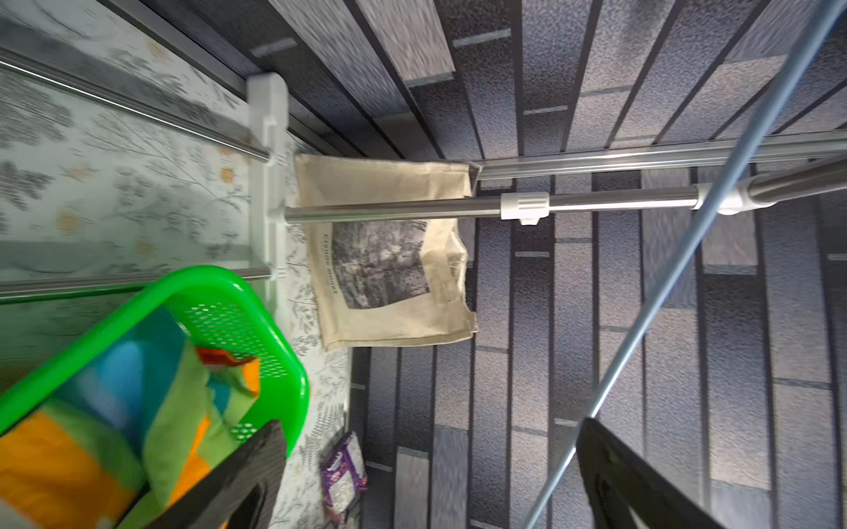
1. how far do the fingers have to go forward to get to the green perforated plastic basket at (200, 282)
about 18.4 centimetres
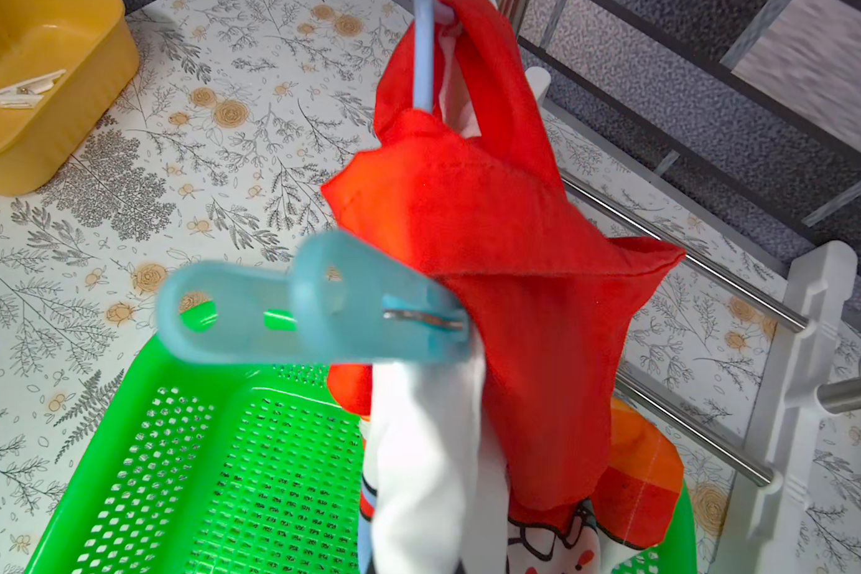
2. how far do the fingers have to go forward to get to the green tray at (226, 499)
about 16.5 centimetres
